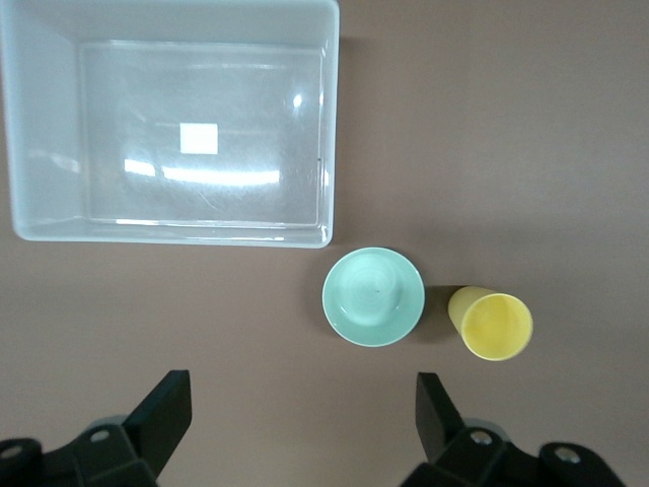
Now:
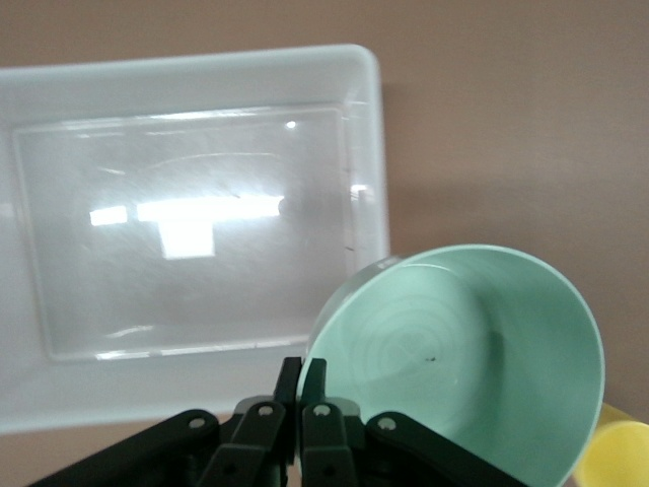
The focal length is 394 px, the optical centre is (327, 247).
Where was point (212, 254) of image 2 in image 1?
[216, 153]
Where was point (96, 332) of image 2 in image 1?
[124, 203]
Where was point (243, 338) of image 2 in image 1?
[233, 220]
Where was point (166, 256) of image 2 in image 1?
[182, 150]
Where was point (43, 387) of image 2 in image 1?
[84, 232]
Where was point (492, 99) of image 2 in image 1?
[438, 58]
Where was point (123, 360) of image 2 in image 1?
[141, 227]
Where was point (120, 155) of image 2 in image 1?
[156, 71]
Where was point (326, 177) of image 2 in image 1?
[306, 103]
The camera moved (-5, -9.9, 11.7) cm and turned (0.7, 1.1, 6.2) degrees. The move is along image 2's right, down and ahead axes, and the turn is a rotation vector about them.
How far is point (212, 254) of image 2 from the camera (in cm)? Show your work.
Match in image 1: (216, 153)
Lens distortion: small
Without the rotation = (216, 153) rotated by (-0.7, -1.1, -6.2) degrees = (199, 170)
Parallax in y = 170 - 254 = -84 px
Pixels from centre = 170 - 247 = -77 px
Depth = (focal length × move down - pixels from centre × move ahead) / parallax = (394 × (-9.9) - (-77) × 11.7) / (-84) = (-3900.6 - (-900.9)) / (-84) = -2999.7 / (-84) = 35.7 cm
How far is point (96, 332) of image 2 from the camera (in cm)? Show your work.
Match in image 1: (124, 203)
Lens distortion: small
Without the rotation = (124, 203) rotated by (-0.7, -1.1, -6.2) degrees = (111, 230)
Parallax in y = 230 - 332 = -102 px
Pixels from centre = 230 - 247 = -17 px
Depth = (focal length × move down - pixels from centre × move ahead) / parallax = (394 × (-9.9) - (-17) × 11.7) / (-102) = (-3900.6 - (-198.9)) / (-102) = -3701.7 / (-102) = 36.3 cm
